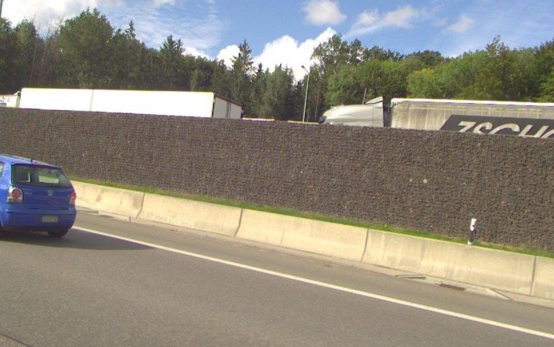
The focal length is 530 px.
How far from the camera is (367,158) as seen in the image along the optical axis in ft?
55.0

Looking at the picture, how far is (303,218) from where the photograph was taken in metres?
16.6

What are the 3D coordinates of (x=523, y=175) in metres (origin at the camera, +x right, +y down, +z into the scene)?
(6.58, 0.05, 14.75)

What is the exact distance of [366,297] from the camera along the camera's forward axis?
28.2 ft

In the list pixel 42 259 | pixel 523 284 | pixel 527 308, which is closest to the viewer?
pixel 42 259

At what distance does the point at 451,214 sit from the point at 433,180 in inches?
41.9

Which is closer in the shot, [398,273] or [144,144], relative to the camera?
[398,273]

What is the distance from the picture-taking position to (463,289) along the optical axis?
11.1 m

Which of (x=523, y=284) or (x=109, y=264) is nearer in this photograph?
(x=109, y=264)

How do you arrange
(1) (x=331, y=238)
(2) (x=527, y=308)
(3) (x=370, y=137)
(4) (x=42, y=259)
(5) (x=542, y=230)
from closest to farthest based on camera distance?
(4) (x=42, y=259) < (2) (x=527, y=308) < (1) (x=331, y=238) < (5) (x=542, y=230) < (3) (x=370, y=137)

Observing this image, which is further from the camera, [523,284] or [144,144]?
[144,144]

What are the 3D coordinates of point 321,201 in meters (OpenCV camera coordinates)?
(1.42, 0.90, 17.45)

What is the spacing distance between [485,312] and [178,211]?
912 centimetres

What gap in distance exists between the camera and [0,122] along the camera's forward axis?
25439 millimetres

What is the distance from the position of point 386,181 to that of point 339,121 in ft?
16.3

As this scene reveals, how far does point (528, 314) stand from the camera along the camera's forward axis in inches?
360

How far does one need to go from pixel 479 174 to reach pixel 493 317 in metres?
7.50

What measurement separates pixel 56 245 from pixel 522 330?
7568 mm

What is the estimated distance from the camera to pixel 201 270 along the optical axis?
8775 mm

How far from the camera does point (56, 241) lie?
31.4ft

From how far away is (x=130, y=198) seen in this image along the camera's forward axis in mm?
16256

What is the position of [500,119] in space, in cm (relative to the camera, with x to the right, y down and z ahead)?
(736, -171, 1823)

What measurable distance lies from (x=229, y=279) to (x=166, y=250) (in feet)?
8.95
